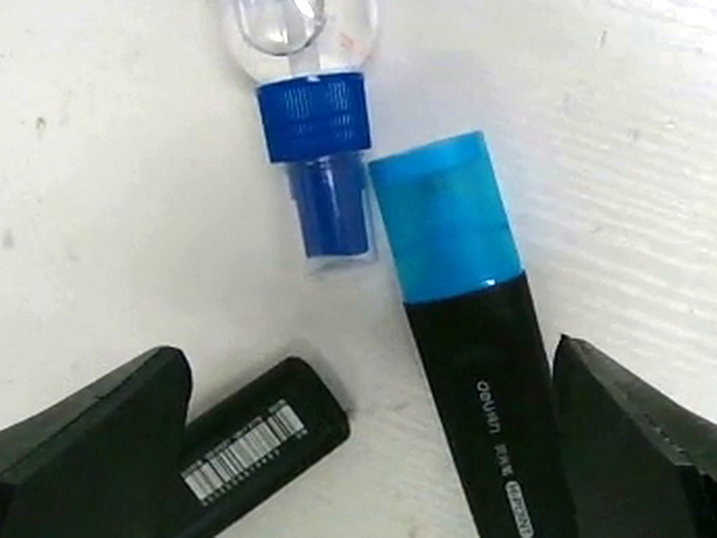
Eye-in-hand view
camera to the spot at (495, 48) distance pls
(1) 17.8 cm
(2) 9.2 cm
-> 1
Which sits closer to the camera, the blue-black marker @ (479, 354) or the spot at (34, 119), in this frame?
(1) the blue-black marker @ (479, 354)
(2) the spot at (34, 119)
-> 1
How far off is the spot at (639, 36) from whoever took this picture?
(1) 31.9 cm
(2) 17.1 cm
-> 2
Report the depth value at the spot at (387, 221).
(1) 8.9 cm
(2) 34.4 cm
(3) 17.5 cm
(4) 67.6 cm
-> 3
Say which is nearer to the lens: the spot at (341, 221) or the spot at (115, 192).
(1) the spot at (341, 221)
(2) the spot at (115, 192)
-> 1
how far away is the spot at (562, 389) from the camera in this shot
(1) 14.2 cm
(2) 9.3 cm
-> 1
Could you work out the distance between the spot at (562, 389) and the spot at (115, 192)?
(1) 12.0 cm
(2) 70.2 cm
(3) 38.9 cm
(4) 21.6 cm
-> 1
